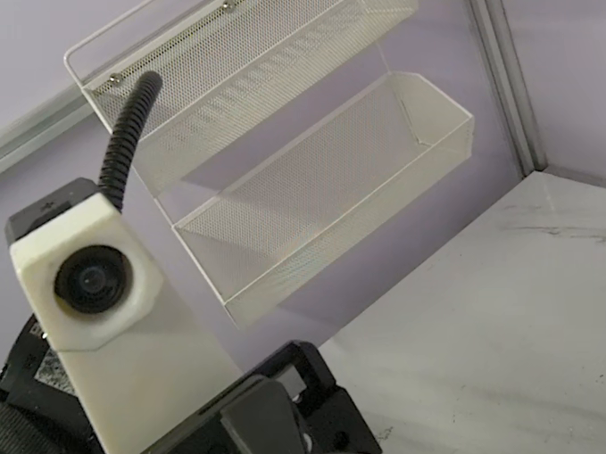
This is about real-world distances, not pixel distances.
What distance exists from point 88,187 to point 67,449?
122 mm

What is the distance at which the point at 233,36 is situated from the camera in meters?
0.653

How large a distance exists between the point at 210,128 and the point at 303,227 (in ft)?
0.728

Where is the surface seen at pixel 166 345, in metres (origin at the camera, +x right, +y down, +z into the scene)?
(-0.044, 0.035, 0.189)

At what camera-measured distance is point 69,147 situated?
0.630m

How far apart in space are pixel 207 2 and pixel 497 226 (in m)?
0.450

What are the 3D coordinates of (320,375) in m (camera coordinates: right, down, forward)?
(0.006, 0.048, 0.207)

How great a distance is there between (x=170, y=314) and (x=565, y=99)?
72.4cm

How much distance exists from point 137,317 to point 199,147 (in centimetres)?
39.9

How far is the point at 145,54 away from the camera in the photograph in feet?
2.036

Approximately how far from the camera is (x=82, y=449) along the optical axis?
0.248m

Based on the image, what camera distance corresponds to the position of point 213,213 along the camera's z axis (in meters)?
0.695

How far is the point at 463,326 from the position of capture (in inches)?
26.87

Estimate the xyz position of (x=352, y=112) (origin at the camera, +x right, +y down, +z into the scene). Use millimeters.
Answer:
(59, -128, 731)

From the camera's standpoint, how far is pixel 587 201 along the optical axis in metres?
0.749

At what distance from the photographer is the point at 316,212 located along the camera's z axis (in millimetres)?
737

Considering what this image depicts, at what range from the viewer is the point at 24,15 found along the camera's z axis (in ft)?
1.929

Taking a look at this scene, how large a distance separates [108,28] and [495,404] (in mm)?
518
